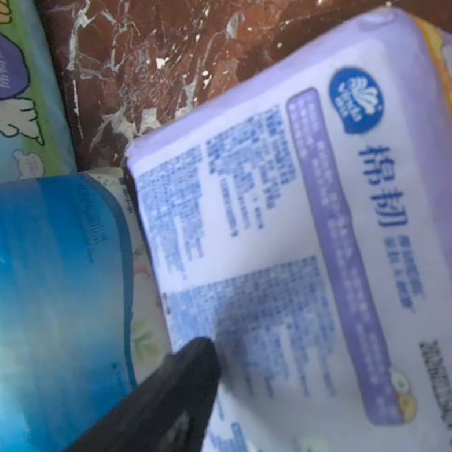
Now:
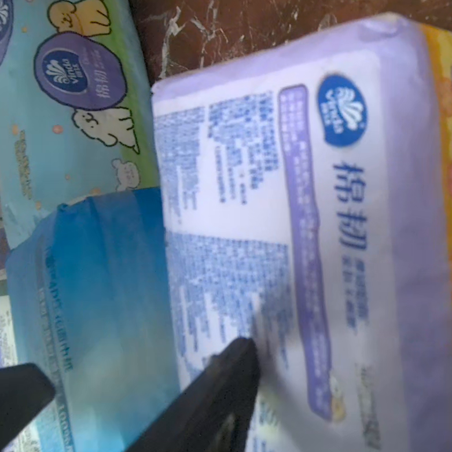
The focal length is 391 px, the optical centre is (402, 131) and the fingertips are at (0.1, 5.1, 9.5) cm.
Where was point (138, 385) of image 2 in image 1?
[42, 363]
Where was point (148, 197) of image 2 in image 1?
[54, 185]
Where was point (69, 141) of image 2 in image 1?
out of view
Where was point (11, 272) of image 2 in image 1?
out of view
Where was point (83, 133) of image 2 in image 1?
out of view
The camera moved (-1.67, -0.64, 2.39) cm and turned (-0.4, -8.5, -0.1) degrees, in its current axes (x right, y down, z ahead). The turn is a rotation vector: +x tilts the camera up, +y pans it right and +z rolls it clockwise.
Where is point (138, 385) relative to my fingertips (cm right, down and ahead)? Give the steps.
Match in image 1: (42, 363)
Lens distortion: small
Corrected for the turn = (42, 363) rotated by (0.4, 8.5, 0.1) degrees = (138, 333)
Parallax in y = 333 - 385 = -52 px
Pixels from centre = 333 - 131 = 202 px
Depth = (focal length * move down - pixels from centre * move ahead) / parallax = (391 * (-0.64) - 202 * 2.39) / (-52) = (-250.24 - 482.78) / (-52) = -733.02 / (-52) = 14.1 cm
Right of the camera: about -9.6 cm
Down from the camera: about 8.5 cm
From the fingertips = (right, down, depth) - fingertips = (-9.6, 8.5, 14.1) - (0.1, 5.1, 9.5) = (-9.7, 3.4, 4.6) cm
If I closed now, would that point be between the fingertips? no
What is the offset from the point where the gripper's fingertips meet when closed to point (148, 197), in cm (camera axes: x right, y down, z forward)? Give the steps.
Match in image 1: (54, 185)
Lens distortion: small
Corrected for the turn = (54, 185) rotated by (0.4, 8.5, 0.1) degrees = (147, 176)
Parallax in y = 176 - 197 = -21 px
Pixels from centre = 176 - 131 = 45 px
Depth = (focal length * move down - pixels from centre * move ahead) / parallax = (391 * (-0.64) - 45 * 2.39) / (-21) = (-250.24 - 107.55) / (-21) = -357.79 / (-21) = 17.0 cm
Right of the camera: about -11.1 cm
Down from the camera: about 2.7 cm
From the fingertips = (right, down, depth) - fingertips = (-11.1, 2.7, 17.0) - (0.1, 5.1, 9.5) = (-11.2, -2.4, 7.5) cm
If I closed now, would that point be between the fingertips? no
